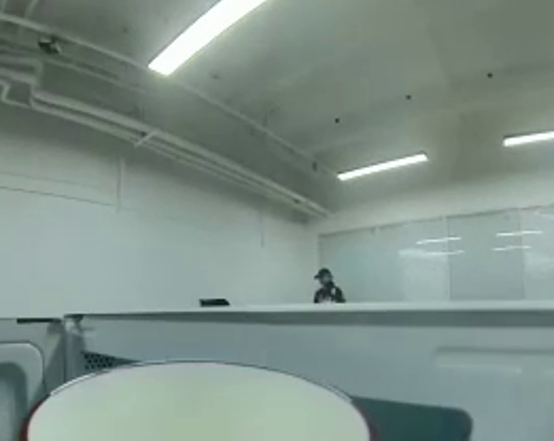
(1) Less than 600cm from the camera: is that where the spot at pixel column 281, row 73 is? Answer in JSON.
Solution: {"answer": true}
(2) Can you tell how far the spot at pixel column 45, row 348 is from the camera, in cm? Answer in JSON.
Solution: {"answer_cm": 21.4}
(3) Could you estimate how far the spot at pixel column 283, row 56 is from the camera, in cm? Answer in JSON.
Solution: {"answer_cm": 395.6}
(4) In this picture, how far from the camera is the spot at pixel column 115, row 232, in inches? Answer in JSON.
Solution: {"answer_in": 132.6}
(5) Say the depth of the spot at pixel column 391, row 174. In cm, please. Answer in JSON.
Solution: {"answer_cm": 619.2}
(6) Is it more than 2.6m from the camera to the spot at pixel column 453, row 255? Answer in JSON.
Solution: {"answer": true}
